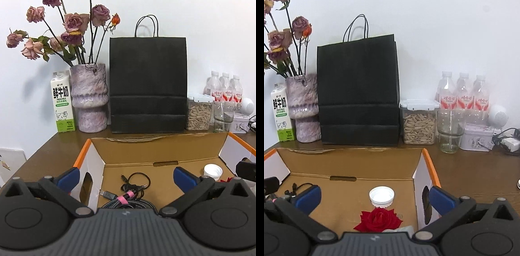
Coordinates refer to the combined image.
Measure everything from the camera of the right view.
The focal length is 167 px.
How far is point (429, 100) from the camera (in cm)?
53.6
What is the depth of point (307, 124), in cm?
54.6
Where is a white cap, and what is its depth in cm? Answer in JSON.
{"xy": [382, 195], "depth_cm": 26.9}
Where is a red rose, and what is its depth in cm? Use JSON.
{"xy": [377, 218], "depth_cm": 19.9}
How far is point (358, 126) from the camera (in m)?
0.502
